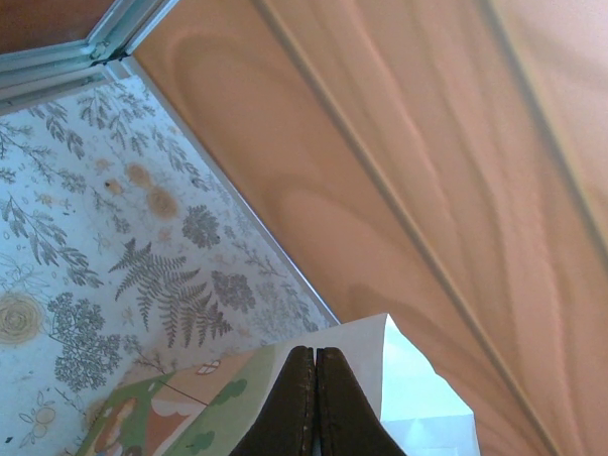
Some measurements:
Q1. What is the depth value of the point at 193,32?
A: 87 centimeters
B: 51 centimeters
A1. B

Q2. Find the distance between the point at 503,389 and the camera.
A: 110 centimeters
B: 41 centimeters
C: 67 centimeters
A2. C

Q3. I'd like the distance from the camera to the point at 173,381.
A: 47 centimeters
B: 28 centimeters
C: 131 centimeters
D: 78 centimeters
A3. B

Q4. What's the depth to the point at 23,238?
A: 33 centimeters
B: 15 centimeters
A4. A

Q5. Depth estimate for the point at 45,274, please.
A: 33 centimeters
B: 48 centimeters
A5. A

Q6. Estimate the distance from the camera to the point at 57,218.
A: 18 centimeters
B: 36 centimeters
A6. B

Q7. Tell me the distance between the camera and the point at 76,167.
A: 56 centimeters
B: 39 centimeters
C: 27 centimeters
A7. B

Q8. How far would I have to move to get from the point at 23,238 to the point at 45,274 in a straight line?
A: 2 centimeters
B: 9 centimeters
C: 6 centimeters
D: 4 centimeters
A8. D

